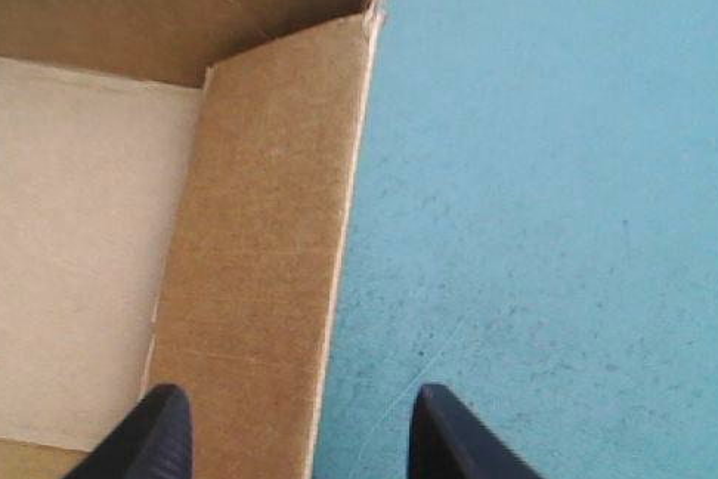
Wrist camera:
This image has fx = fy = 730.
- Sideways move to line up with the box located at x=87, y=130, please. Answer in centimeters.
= left by 9.7
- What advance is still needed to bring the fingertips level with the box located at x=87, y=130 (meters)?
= 0.238
